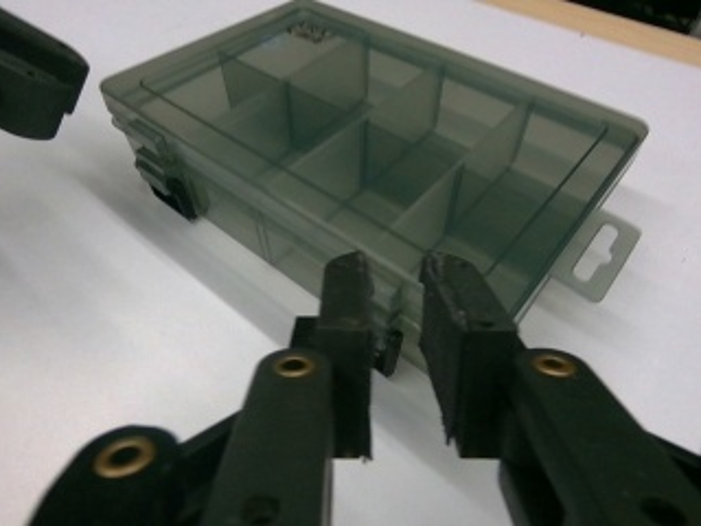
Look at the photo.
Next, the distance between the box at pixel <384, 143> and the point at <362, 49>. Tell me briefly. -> It comes to 0.071 metres.
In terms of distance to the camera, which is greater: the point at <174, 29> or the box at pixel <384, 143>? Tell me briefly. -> The point at <174, 29>.
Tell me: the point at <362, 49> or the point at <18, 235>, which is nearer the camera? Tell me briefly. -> Pretty sure it's the point at <18, 235>.
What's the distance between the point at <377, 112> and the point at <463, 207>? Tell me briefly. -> That's roughly 0.056 metres.
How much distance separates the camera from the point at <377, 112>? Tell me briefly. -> Around 0.211 metres.
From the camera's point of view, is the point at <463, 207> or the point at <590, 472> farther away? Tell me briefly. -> The point at <463, 207> is further away.
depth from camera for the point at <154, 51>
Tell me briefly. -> Roughly 0.329 metres.
